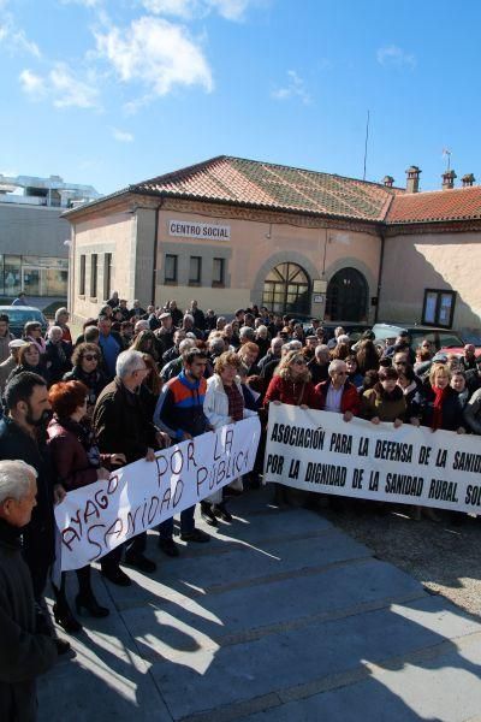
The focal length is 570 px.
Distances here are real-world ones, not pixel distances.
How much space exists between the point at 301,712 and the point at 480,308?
18440 millimetres

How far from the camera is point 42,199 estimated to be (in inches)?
1908

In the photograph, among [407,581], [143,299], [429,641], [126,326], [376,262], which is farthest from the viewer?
[376,262]

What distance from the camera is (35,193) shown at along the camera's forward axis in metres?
53.7

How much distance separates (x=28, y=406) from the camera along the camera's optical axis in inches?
132

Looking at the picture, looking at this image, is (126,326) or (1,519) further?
(126,326)

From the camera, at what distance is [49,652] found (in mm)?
2273

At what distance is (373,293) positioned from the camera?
23750 mm

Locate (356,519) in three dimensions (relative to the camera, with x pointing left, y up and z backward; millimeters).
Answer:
(-1267, -1726, -6242)

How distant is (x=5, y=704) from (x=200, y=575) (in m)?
2.62

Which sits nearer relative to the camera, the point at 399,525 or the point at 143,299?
the point at 399,525

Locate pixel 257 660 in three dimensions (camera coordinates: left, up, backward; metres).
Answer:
(-0.11, -1.97, -3.77)

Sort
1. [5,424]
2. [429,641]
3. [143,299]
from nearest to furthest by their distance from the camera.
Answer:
[5,424] → [429,641] → [143,299]

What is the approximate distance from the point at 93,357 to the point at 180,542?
198 cm

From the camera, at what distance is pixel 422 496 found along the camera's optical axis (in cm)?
628

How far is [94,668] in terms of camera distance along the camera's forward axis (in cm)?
359

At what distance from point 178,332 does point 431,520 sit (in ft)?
14.9

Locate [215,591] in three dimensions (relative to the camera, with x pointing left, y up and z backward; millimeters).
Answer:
(197, -1840, -4570)

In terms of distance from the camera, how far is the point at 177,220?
1914cm

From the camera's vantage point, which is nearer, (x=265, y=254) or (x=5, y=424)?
(x=5, y=424)

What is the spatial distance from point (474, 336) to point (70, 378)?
16.7 m

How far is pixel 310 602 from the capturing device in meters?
4.48

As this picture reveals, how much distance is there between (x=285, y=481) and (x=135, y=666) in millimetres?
2949
